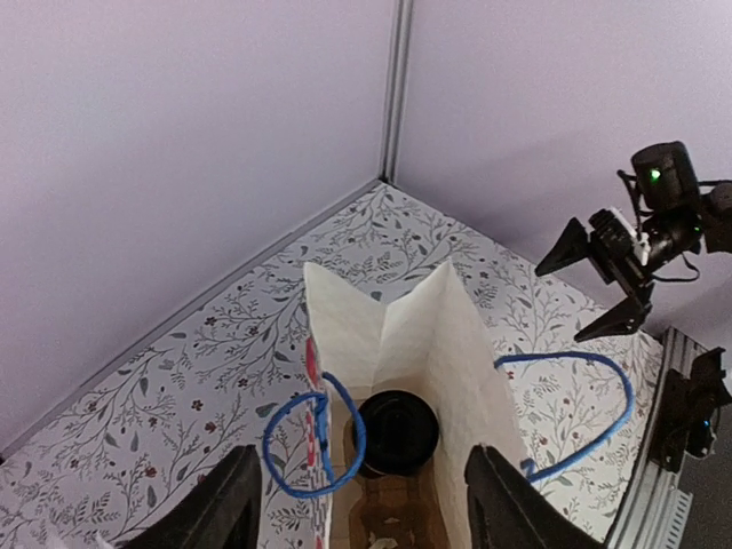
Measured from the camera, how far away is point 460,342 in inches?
12.22

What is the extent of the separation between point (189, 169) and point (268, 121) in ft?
0.488

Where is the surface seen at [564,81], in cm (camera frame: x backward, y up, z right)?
(-54.7, 31.6, 34.1)

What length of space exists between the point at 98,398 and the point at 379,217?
2.005 ft

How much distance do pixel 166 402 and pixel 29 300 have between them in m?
0.238

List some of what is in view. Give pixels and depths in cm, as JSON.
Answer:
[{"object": "coffee cup", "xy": [397, 430], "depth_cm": 36.1}]

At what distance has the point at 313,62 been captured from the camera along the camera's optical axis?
0.568 meters

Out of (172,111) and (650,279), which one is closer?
(650,279)

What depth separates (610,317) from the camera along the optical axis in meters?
0.343

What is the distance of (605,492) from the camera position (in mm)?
416

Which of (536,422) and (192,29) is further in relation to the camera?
(536,422)

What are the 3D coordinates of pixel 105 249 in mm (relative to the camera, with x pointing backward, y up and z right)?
(-443, 26, -342)

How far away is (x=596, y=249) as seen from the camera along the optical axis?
1.290ft

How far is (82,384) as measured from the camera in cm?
49.2

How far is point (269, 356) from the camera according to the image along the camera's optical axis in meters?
0.553

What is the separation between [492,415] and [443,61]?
66.0 cm

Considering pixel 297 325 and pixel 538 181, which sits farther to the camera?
pixel 538 181

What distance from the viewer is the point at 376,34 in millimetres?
641
